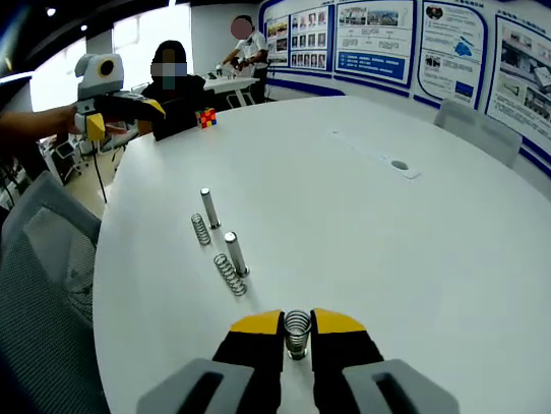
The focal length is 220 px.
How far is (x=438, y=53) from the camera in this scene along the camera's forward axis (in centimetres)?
114.4

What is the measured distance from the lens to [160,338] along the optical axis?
16.2 cm

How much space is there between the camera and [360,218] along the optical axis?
11.10 inches

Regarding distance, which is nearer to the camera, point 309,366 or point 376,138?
point 309,366

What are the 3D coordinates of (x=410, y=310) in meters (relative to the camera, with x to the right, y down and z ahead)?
(0.134, 0.106, 0.168)

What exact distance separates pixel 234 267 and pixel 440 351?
0.24 m

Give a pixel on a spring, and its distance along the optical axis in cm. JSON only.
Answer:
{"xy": [297, 337], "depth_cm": 10.4}

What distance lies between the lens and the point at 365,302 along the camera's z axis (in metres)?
0.18

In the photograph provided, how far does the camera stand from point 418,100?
1609 mm

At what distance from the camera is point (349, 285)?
0.20 metres

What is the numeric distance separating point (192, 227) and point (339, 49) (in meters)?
2.99

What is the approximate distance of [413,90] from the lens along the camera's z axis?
1.61 meters

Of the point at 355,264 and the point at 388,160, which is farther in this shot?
the point at 388,160

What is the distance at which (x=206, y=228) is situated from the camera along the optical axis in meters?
0.28

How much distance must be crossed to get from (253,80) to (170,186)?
2.09 meters

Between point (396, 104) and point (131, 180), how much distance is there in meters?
2.43

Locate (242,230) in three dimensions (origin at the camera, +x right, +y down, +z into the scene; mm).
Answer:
(-43, 30, 277)

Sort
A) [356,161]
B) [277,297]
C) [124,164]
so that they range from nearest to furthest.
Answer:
[277,297], [356,161], [124,164]
